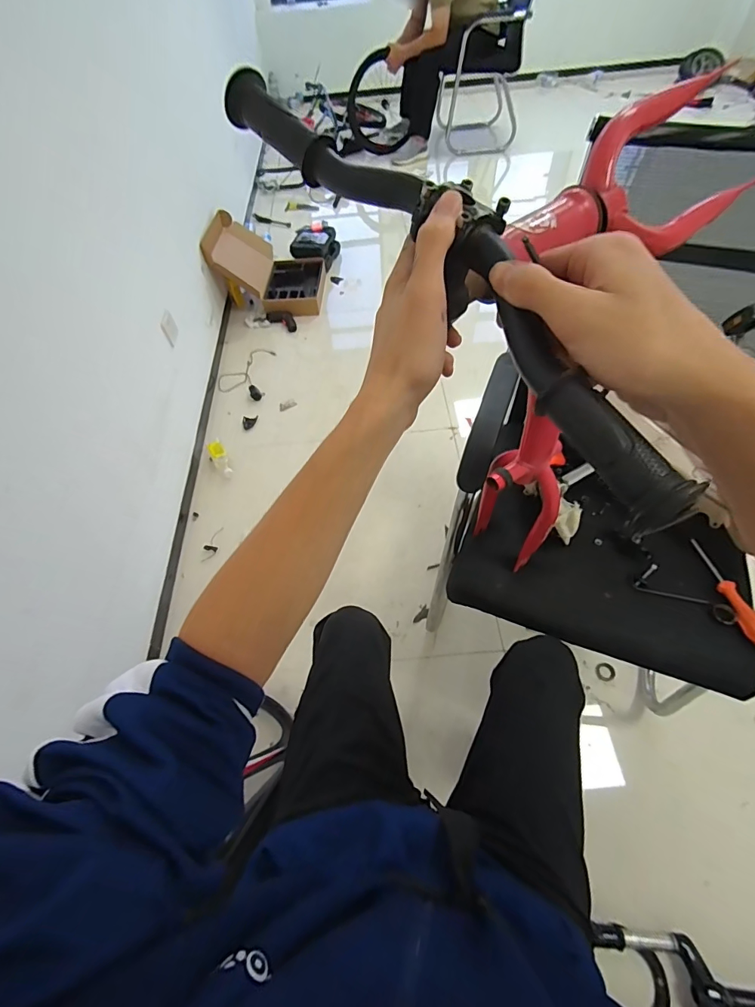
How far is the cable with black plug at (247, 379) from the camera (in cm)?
178.6
